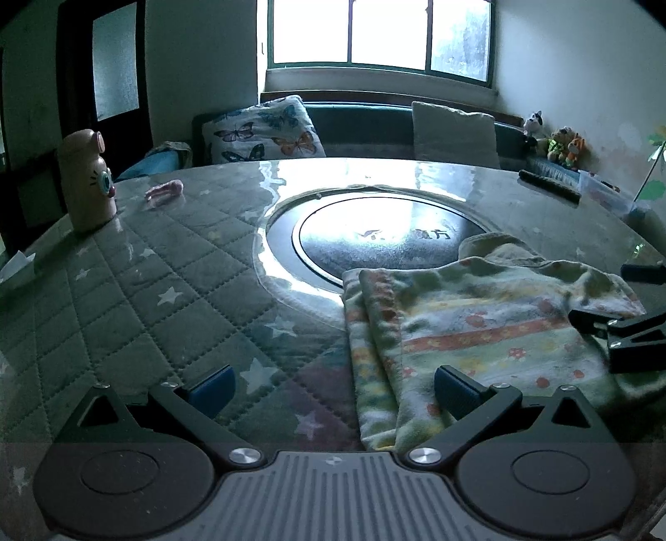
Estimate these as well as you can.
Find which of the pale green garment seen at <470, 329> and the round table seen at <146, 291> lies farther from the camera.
The round table, it's more distant.
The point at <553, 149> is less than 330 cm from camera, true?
Yes.
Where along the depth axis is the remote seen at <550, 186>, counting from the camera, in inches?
It's about 22.0 in away.
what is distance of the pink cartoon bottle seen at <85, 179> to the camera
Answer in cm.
It's about 31.5 cm away.
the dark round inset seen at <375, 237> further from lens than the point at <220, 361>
Yes.
